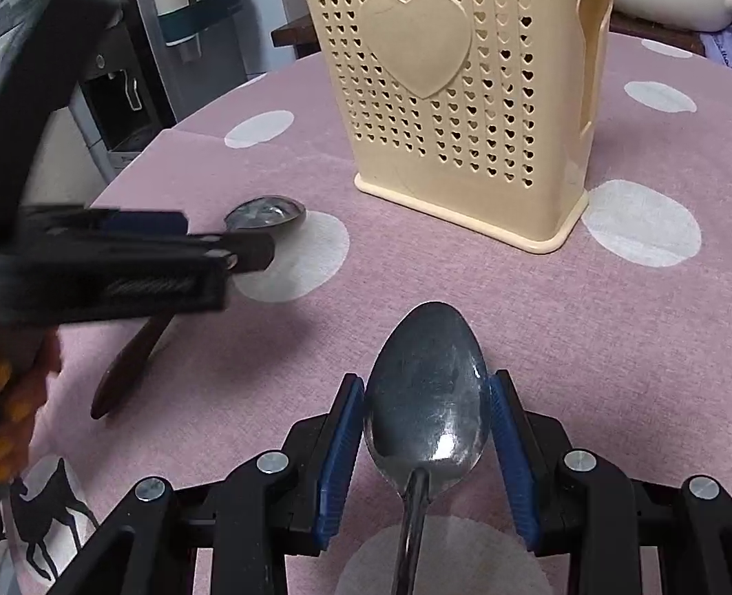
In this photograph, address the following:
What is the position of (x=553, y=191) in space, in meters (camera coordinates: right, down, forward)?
(0.080, -0.046, 0.165)

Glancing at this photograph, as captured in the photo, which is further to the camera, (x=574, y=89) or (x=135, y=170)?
(x=135, y=170)

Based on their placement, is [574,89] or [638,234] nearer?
[574,89]

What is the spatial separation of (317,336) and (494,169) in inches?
4.32

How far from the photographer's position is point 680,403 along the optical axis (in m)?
0.12

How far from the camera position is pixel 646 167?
0.22m

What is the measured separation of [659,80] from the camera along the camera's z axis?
302 mm

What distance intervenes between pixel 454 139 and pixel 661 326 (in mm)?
125

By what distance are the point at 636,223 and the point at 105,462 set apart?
11.66 inches

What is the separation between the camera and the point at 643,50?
1.198 ft

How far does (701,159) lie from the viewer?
8.33 inches

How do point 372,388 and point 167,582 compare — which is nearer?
point 167,582

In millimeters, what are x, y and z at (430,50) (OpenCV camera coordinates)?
(23, -100, 149)

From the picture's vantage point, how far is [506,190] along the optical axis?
0.18 meters

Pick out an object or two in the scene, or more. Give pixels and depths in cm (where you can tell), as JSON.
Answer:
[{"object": "water dispenser", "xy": [127, 21]}, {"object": "cream utensil holder", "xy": [464, 87], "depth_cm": 15.4}, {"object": "metal spoon", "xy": [430, 383], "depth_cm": 11.3}]

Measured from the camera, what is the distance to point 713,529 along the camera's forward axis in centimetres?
4.5

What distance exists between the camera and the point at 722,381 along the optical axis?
0.12 meters

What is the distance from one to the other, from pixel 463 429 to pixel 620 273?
0.399 ft
